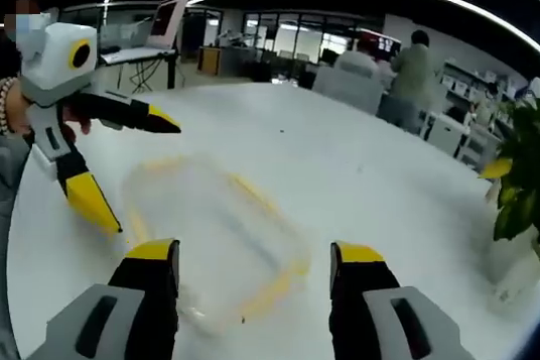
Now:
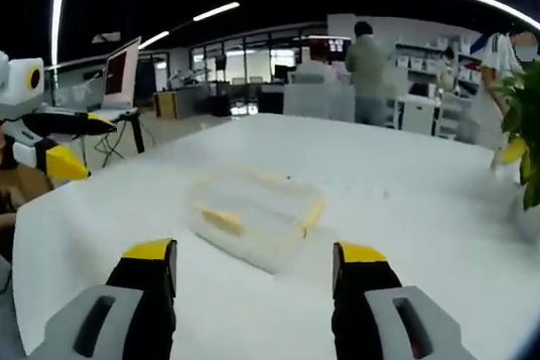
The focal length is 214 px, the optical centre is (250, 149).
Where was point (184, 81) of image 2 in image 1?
[232, 41]
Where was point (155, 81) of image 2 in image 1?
[204, 35]
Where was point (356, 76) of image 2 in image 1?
[399, 79]
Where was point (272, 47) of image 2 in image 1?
[326, 31]
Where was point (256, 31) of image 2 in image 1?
[313, 11]
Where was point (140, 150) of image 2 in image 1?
[170, 86]
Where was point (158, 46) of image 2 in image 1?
[214, 4]
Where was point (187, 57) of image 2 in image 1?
[241, 20]
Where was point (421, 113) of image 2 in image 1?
[448, 135]
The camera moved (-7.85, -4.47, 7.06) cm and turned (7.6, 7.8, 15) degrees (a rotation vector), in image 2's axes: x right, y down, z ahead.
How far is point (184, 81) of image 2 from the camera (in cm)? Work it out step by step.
Same point in image 1: (232, 41)
Lens distortion: too large to triangulate
Depth ≈ 532.3 cm
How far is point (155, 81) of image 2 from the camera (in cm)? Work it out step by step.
Same point in image 1: (204, 35)
Lens distortion: too large to triangulate
Depth ≈ 540.5 cm
